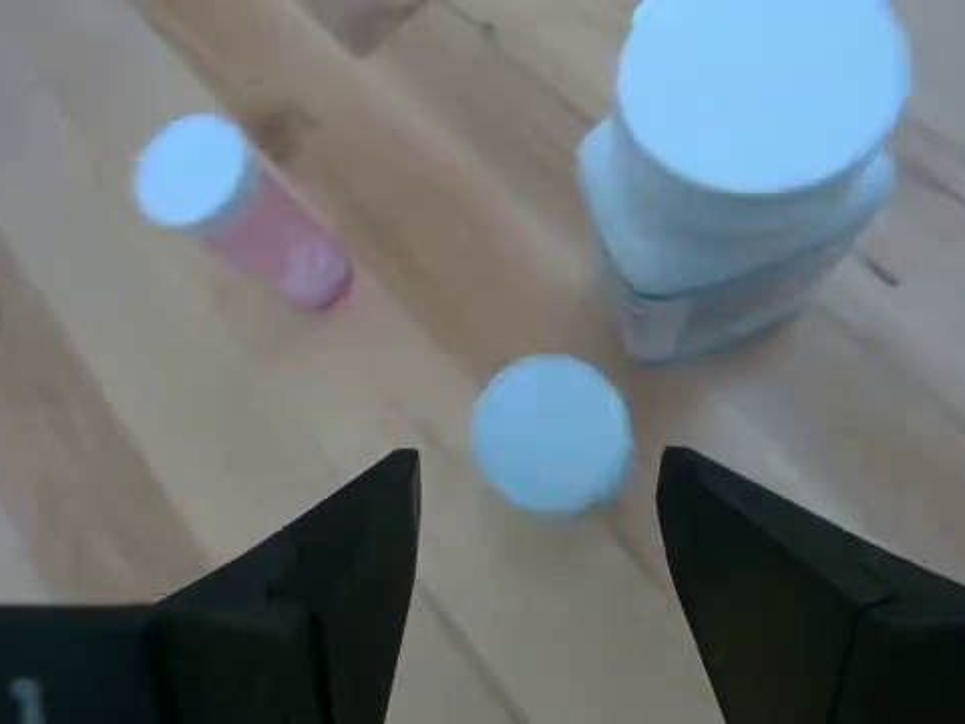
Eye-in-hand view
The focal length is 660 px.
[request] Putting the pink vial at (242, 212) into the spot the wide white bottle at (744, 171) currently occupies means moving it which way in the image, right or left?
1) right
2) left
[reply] 1
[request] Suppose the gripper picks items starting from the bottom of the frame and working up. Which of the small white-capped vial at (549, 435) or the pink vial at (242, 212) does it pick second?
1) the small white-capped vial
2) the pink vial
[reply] 2
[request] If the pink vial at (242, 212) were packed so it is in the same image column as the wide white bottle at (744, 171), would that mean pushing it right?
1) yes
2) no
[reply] 1
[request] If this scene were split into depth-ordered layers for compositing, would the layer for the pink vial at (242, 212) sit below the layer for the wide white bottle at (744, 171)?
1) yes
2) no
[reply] 1
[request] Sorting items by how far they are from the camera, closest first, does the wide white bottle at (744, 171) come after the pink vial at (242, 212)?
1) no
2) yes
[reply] 1
